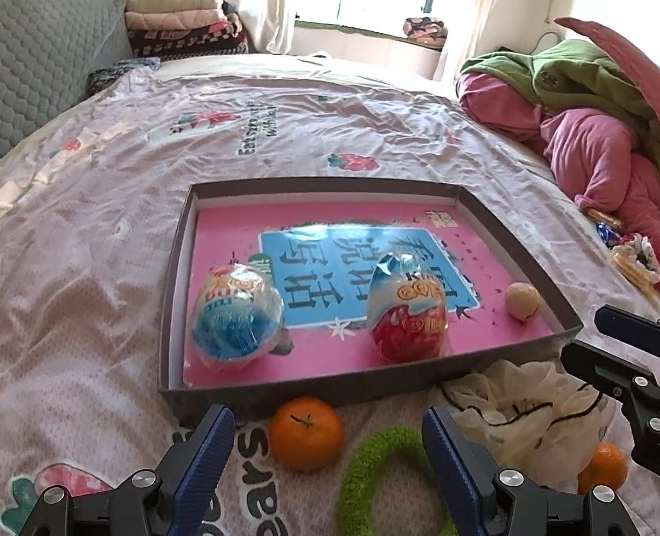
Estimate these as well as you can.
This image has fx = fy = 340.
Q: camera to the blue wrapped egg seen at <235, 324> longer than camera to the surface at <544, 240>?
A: No.
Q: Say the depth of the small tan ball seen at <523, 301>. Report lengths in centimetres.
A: 23.6cm.
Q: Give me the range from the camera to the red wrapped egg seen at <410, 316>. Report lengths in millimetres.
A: 178mm.
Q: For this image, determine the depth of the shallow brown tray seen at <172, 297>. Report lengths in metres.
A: 0.201m.
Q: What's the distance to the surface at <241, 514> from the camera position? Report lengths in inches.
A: 4.9in.
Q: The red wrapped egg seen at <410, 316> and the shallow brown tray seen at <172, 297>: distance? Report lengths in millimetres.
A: 148mm.
